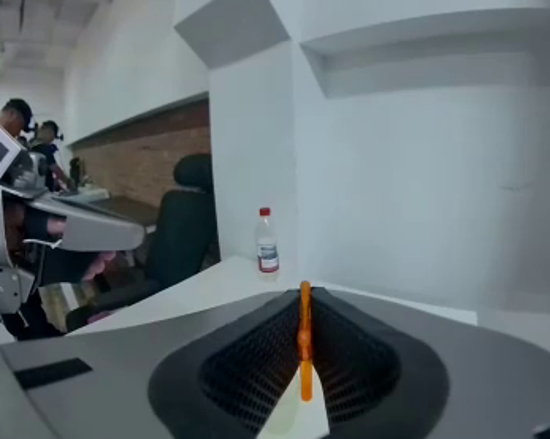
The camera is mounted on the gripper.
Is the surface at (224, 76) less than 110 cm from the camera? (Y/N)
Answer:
Y
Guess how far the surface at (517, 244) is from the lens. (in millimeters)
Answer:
451 mm
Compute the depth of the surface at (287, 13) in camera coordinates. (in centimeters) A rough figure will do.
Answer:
47 cm
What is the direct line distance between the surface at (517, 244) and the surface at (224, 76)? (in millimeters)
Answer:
1004 mm
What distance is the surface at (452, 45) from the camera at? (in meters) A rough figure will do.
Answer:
0.39 m
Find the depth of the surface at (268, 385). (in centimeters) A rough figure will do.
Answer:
9 cm
